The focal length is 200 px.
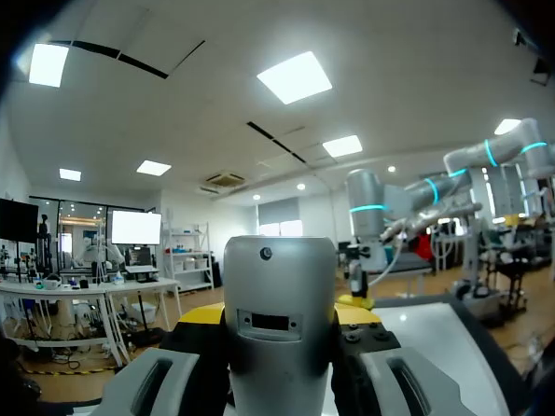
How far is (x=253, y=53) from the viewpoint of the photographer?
4.520 ft

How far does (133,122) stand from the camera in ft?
6.19

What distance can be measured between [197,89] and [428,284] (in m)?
4.49

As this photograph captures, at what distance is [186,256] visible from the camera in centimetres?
444.6

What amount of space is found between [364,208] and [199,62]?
1.87m

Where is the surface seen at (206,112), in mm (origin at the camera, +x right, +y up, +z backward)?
(-871, 1183, -2120)

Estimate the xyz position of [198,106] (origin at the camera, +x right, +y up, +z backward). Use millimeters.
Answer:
(-936, 1206, -1985)

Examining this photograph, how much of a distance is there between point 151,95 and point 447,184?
8.320 ft

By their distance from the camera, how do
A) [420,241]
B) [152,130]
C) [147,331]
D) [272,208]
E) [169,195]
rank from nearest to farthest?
[147,331]
[152,130]
[420,241]
[169,195]
[272,208]

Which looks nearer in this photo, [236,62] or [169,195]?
[236,62]

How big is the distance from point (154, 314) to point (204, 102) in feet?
9.24

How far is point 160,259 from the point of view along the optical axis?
412.1cm

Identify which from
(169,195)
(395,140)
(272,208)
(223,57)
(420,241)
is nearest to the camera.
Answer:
(223,57)

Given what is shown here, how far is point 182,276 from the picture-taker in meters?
4.25

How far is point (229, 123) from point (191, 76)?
965 millimetres

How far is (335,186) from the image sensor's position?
5079 mm

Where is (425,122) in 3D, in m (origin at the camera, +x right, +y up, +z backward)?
(2.326, 1.412, -2.270)

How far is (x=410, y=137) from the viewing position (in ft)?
9.15

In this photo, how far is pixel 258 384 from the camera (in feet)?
0.20

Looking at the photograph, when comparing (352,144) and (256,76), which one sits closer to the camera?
(256,76)

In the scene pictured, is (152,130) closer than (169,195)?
Yes

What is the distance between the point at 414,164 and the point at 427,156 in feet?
1.54

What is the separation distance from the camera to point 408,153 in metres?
3.23
